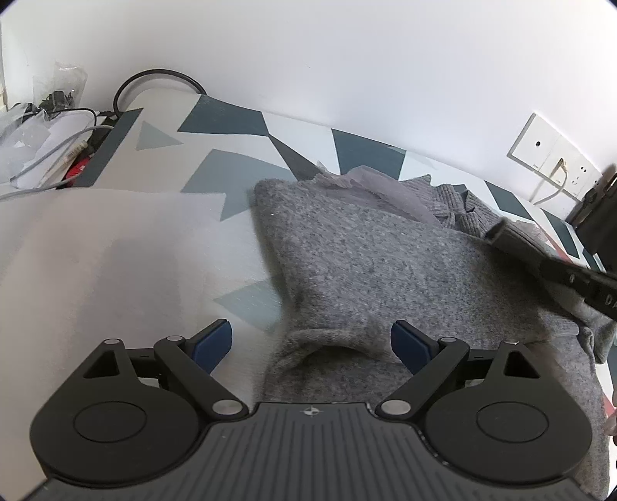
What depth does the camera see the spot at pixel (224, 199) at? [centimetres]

23.4 cm.

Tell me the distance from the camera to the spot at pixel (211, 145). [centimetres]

28.3 cm.

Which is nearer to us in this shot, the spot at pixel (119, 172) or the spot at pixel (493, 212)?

The spot at pixel (119, 172).

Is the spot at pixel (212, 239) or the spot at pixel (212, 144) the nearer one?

The spot at pixel (212, 239).

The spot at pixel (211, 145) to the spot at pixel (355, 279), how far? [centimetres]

21.3 cm.

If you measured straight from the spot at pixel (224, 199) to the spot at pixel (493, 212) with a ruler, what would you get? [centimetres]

35.7 cm.

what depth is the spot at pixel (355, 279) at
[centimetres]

18.1 cm.

